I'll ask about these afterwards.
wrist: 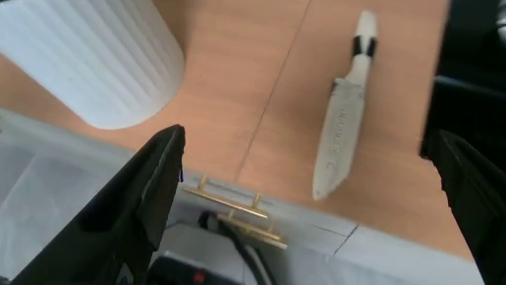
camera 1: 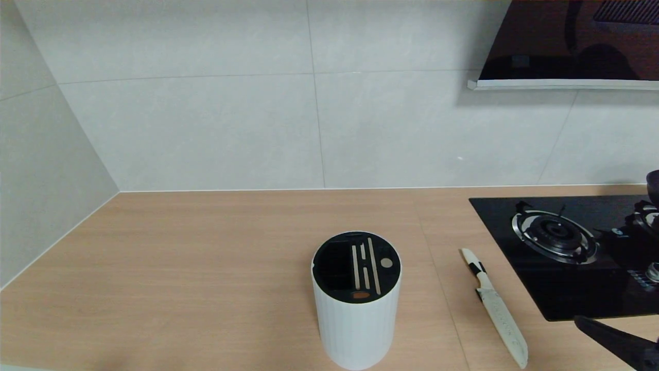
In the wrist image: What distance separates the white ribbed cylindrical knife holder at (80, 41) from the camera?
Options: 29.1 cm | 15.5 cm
29.1 cm
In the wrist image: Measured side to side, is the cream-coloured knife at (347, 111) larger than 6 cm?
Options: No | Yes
No
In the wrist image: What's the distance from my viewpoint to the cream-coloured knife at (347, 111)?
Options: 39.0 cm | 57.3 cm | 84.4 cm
39.0 cm
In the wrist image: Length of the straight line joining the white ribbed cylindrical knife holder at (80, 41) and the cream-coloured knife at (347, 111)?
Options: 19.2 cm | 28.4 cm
28.4 cm
